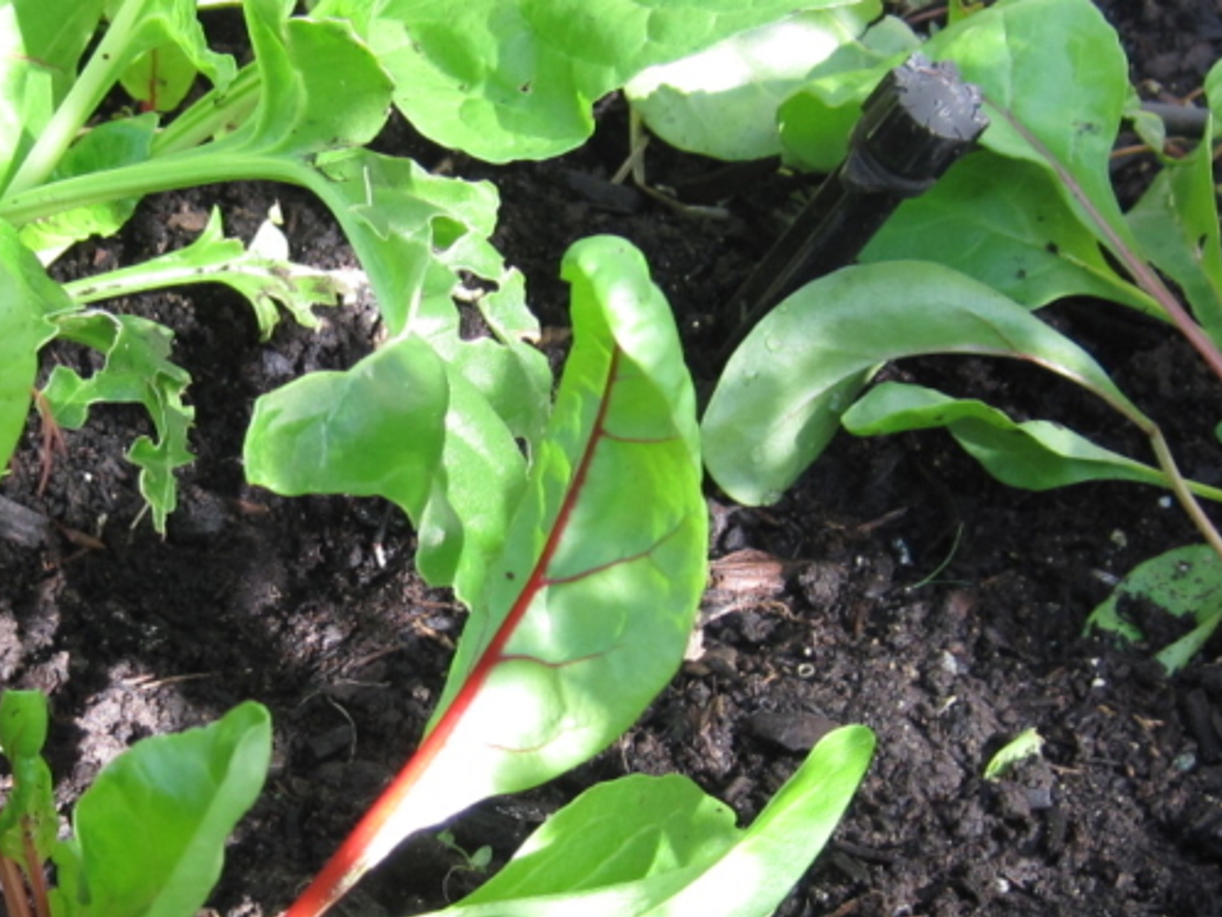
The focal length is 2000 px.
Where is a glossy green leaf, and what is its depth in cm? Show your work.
Pixel: (579, 559)
Edge pixels: (502, 792), (645, 261)
Span in pixels = √((645 - 502)² + (792 - 261)²) = 550 px
True span ≈ 11.8 cm
Distance = focal length × true span / span in pixels = 2000 × 11.8 / 550 = 42.9 cm
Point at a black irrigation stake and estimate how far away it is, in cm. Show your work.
Pixel: (869, 183)
Edge pixels: (726, 350), (960, 82)
Span in pixels = √((960 - 726)² + (350 - 82)²) = 356 px
True span ≈ 9.1 cm
Distance = focal length × true span / span in pixels = 2000 × 9.1 / 356 = 51.1 cm
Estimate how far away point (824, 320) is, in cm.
53.6
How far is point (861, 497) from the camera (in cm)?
57.1
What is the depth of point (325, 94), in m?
0.46
